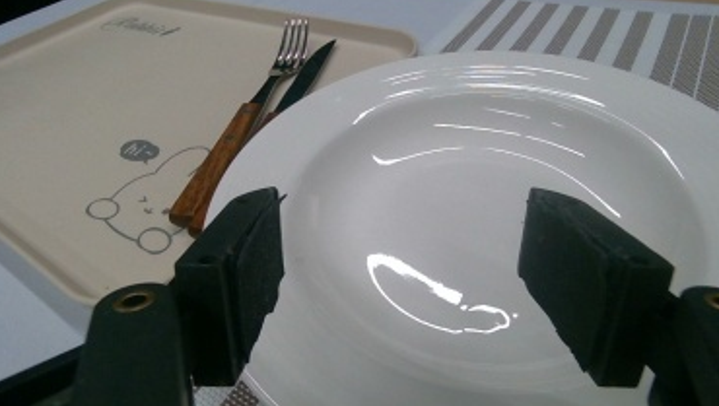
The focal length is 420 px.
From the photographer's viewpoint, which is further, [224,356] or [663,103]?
[663,103]

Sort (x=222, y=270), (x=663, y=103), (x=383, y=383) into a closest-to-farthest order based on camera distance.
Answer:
1. (x=222, y=270)
2. (x=383, y=383)
3. (x=663, y=103)

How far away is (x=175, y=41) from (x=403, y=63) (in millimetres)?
250

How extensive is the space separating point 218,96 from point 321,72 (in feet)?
0.24

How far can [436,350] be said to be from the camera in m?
0.14

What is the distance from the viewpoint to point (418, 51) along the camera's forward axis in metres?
0.32

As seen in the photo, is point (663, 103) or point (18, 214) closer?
point (663, 103)

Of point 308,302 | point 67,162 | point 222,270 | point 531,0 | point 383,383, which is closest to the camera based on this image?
point 222,270

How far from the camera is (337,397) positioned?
4.47 inches

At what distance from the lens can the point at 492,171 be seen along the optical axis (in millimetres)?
204

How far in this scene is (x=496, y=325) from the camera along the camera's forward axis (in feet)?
0.49

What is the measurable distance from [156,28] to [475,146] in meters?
0.35

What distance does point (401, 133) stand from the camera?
218mm

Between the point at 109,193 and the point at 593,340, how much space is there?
24.9cm

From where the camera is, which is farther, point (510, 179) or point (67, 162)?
point (67, 162)

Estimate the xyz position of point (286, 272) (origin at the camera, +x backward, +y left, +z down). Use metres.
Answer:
(-0.151, 0.026, 0.025)

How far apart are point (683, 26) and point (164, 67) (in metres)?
0.39

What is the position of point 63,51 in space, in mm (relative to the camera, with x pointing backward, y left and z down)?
(-407, 282, -144)

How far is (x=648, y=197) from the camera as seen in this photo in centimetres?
16.6

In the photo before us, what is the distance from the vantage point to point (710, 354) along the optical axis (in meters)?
0.05

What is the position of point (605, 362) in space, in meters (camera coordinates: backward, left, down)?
(-0.072, -0.043, 0.028)

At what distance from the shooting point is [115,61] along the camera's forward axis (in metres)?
0.37

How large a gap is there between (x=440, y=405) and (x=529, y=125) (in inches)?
5.84
